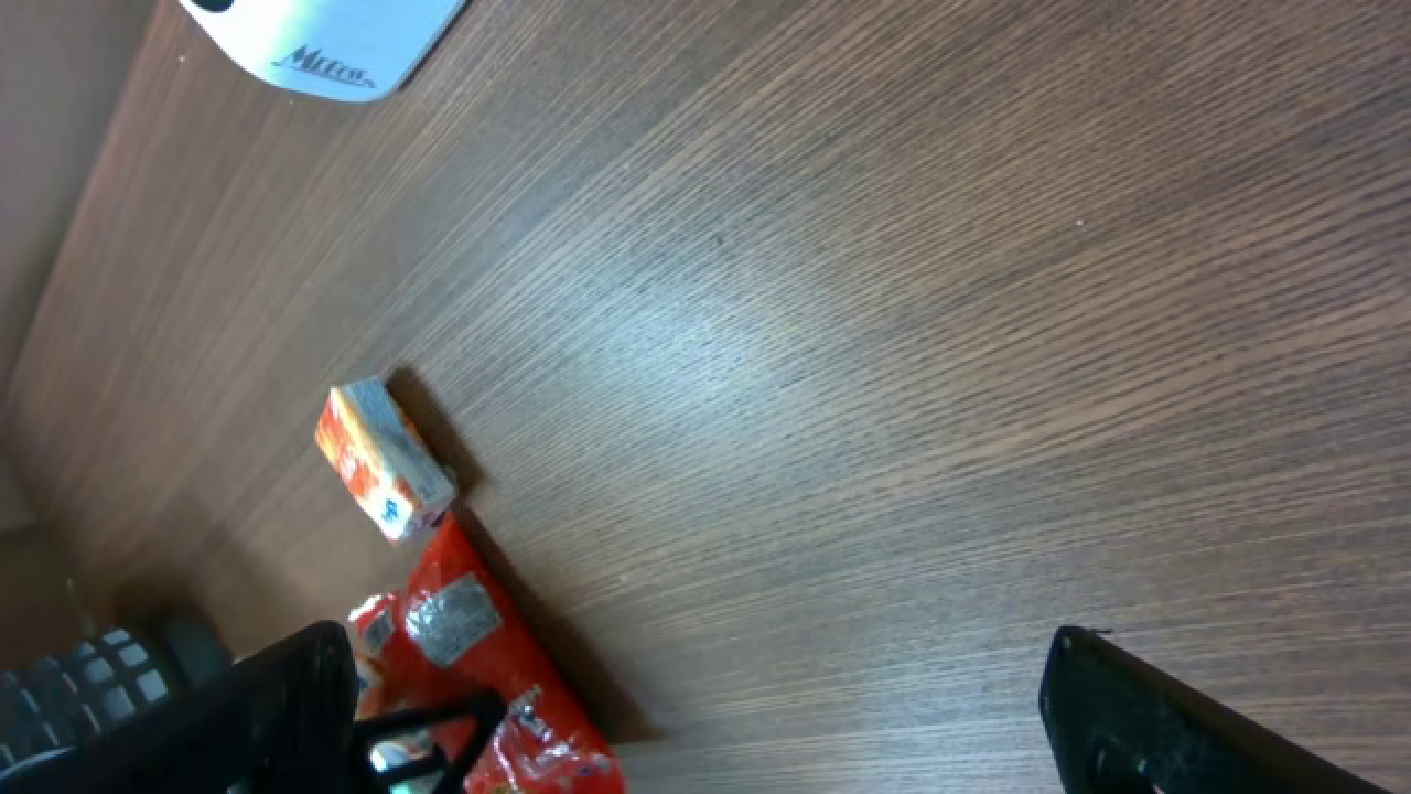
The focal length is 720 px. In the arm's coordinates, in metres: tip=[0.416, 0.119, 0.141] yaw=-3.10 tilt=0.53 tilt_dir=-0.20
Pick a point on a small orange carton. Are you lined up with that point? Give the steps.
Small orange carton: pixel (369, 442)
Spot straight below the gripper: (946, 380)
Error right in the picture ~ -0.251 m
Error up in the picture ~ -0.061 m
Picture right, in the arm's axes = (cos(yaw), sin(yaw)) = (cos(-3.10), sin(-3.10)) = (-0.999, -0.042)
Picture up, in the arm's axes = (-sin(yaw), cos(yaw)) = (0.042, -0.999)
Move = error right * picture right + error up * picture up = -0.251 * (-0.999, -0.042) + (-0.061) * (0.042, -0.999) = (0.248, 0.071) m
Target = tip + move = (0.416, 0.119) + (0.248, 0.071) = (0.664, 0.190) m
Distance to move = sqrt(0.248**2 + 0.071**2) = 0.258 m
Lined up (within 0.02 m)? 0.258 >= 0.02, so no
